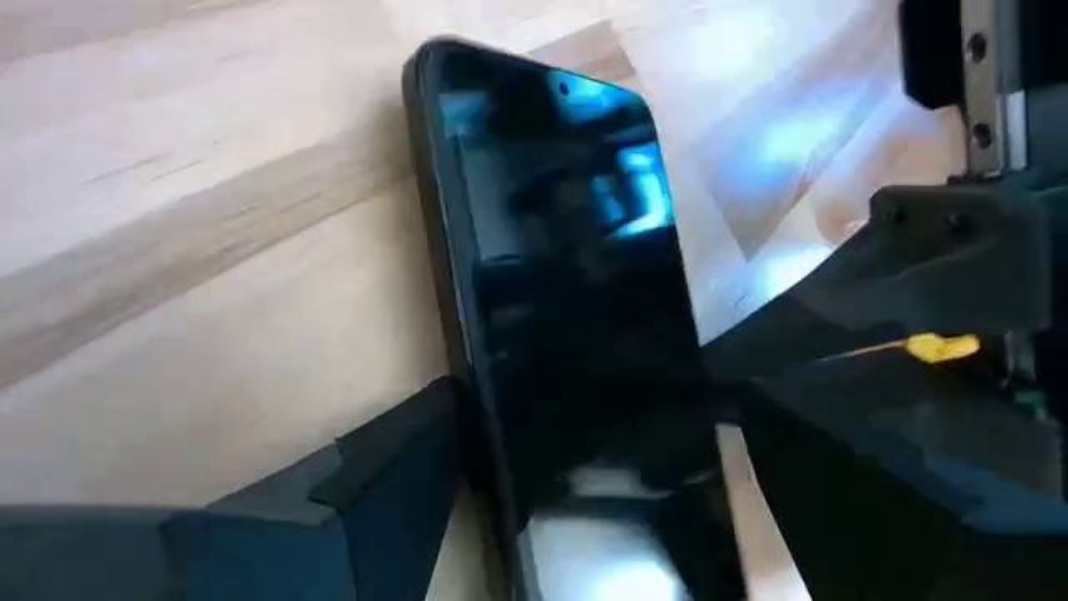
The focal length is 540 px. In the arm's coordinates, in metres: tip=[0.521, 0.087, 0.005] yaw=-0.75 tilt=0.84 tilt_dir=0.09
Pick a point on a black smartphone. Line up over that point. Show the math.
Black smartphone: pixel (536, 144)
Where the gripper would land: (589, 400)
Offset right in the image ~ -0.020 m
Offset up in the image ~ 0.046 m
Image right, in the arm's axes = (cos(yaw), sin(yaw)) = (cos(-0.75), sin(-0.75)) = (0.732, -0.682)
Image up, in the arm's axes = (-sin(yaw), cos(yaw)) = (0.682, 0.732)
Move = offset right * image right + offset up * image up = -0.020 * (0.732, -0.682) + 0.046 * (0.682, 0.732) = (0.017, 0.047) m
New position = tip + move = (0.521, 0.087) + (0.017, 0.047) = (0.538, 0.134) m
Length of the move = sqrt(0.017**2 + 0.047**2) = 0.050 m
Lined up to begin with (within 0.02 m)? 0.050 >= 0.02, so no
